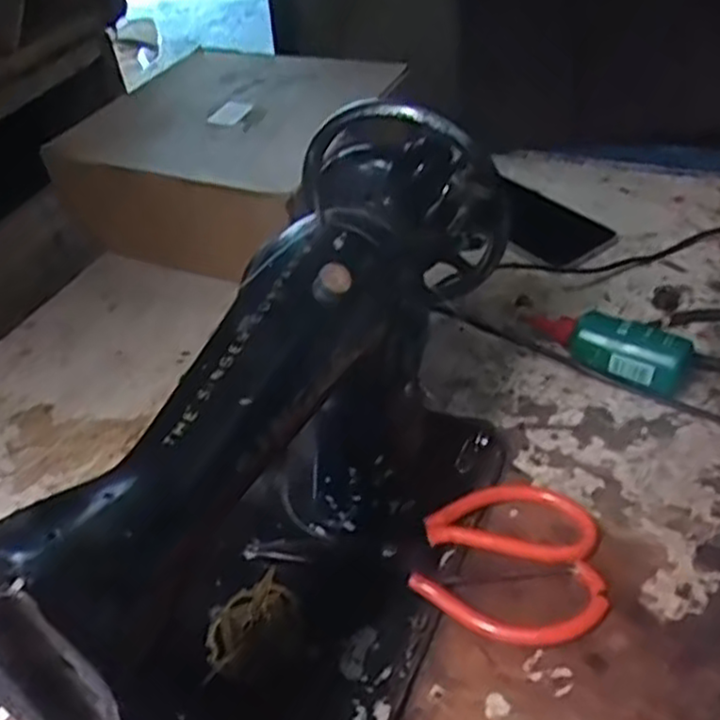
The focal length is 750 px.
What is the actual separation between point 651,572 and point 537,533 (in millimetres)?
65

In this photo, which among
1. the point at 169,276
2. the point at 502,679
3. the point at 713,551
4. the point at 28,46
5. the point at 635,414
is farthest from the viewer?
the point at 28,46

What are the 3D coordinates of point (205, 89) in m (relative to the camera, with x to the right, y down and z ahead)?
(-0.149, -0.262, 0.729)

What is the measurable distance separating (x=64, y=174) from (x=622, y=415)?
1.664 feet

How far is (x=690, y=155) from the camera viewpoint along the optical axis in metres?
0.732

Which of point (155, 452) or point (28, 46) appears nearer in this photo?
point (155, 452)

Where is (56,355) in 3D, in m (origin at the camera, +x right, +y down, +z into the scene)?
(-0.245, -0.003, 0.608)

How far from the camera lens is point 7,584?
229 mm

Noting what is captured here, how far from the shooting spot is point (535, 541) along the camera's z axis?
44.6 cm

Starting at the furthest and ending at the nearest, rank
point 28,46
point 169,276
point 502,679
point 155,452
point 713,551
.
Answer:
1. point 28,46
2. point 169,276
3. point 713,551
4. point 502,679
5. point 155,452

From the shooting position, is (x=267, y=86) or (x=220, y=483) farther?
(x=267, y=86)

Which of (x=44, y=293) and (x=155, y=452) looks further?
(x=44, y=293)

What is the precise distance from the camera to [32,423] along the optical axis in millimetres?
552

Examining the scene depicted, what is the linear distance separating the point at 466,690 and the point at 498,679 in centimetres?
1.8

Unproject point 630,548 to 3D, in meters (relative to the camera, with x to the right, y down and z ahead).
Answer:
(0.156, 0.109, 0.436)

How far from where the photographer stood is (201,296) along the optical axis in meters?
0.634

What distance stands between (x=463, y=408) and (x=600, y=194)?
0.306 meters

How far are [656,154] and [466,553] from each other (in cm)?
49.9

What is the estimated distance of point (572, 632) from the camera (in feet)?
1.292

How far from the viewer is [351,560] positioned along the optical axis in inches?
17.44

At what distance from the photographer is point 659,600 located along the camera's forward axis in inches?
16.11

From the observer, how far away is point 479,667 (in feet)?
1.287

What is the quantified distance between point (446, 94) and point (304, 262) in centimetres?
54.9
